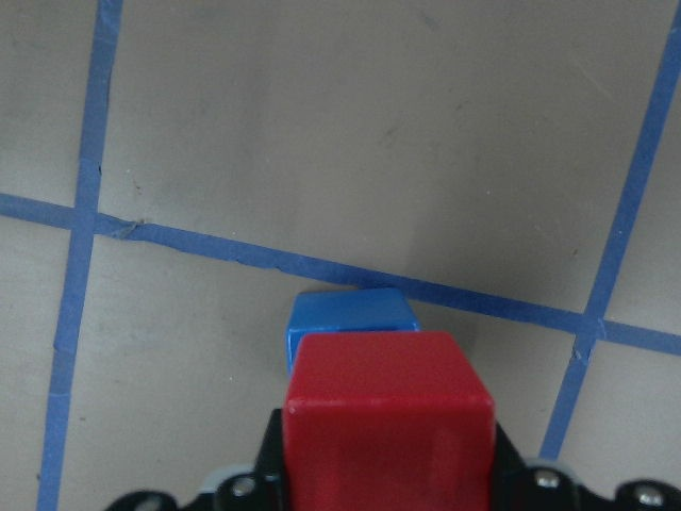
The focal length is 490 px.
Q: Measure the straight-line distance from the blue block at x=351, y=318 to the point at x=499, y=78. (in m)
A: 0.12
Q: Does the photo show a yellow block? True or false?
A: False
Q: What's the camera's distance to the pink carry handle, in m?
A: Not in the image
